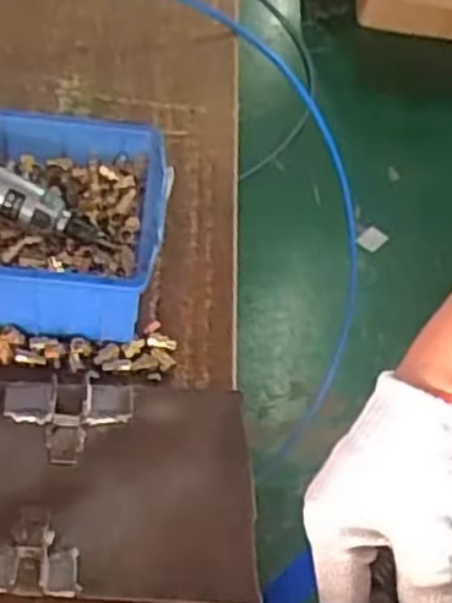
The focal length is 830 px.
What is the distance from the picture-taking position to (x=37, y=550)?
22.22 inches

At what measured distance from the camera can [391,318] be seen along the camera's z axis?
192.0 centimetres

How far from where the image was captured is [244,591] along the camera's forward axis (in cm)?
57.8

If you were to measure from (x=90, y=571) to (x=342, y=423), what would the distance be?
106.4cm

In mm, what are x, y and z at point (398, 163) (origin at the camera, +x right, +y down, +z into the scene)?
(422, -337, 2152)

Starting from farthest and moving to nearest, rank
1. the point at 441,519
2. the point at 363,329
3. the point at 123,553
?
the point at 363,329 > the point at 123,553 > the point at 441,519

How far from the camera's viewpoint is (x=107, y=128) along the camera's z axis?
778mm

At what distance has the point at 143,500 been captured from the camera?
0.610 metres

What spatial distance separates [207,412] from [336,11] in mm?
2124

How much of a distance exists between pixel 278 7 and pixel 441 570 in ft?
7.952

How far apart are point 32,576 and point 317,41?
7.243 feet

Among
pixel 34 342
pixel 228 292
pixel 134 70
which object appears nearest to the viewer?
pixel 34 342

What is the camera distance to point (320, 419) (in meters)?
1.575

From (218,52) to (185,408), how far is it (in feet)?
1.724

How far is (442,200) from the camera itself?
2.102 meters

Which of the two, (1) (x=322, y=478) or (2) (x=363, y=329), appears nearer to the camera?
(1) (x=322, y=478)

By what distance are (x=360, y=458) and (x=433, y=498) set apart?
0.039m

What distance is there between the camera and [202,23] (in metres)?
1.032

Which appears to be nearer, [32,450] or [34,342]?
[32,450]

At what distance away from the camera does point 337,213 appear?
2.062 metres

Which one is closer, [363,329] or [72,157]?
[72,157]

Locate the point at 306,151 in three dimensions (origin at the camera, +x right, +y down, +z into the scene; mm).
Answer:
(194, -365, 2112)

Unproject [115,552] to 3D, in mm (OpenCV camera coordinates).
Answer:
(-78, 179, 579)
